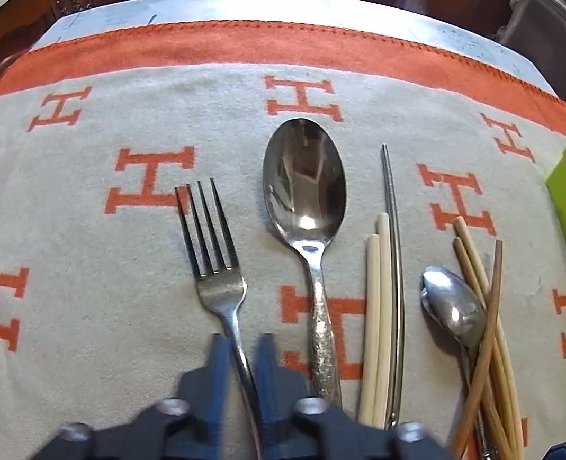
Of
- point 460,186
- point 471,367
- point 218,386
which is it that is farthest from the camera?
point 460,186

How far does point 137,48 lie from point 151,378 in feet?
0.817

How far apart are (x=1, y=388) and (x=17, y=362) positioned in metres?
0.018

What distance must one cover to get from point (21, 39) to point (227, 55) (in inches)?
13.37

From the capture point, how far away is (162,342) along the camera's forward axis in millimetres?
121

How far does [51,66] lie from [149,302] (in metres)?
0.252

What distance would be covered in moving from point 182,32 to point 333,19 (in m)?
0.146

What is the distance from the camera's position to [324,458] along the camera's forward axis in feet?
0.191

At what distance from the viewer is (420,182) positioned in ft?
0.572

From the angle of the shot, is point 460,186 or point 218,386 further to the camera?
point 460,186

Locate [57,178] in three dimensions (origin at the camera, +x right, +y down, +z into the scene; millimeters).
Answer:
(-129, -33, 155)

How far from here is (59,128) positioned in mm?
174

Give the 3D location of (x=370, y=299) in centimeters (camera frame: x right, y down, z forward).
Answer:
(3.9, 3.0, 13.7)

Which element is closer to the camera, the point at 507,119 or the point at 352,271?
the point at 352,271

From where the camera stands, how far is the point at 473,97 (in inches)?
9.03

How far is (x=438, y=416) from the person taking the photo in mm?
116

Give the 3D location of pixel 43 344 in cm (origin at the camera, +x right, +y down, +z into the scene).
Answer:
(-10.9, 5.1, 11.2)

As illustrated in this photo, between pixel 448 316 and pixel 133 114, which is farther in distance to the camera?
pixel 133 114

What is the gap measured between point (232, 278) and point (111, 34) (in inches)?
10.46

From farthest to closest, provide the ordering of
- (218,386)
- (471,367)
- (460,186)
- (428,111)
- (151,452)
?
1. (428,111)
2. (460,186)
3. (471,367)
4. (218,386)
5. (151,452)

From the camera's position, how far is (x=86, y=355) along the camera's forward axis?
0.114 meters

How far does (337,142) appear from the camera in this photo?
0.593 feet

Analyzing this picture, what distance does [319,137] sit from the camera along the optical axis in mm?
149
